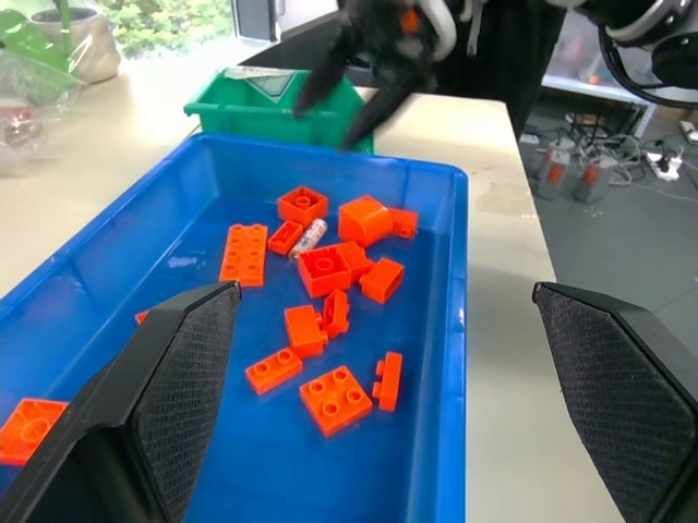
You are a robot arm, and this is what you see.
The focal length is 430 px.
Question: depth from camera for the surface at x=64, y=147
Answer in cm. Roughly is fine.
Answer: 47cm

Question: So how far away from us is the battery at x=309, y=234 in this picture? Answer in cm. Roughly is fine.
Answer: 33cm

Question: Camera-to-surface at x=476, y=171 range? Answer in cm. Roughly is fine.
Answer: 48cm

